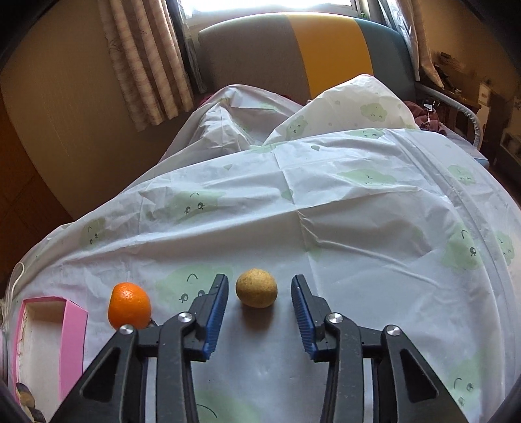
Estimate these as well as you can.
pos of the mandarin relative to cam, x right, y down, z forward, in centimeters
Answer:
[-8.9, 5.4, 11.0]
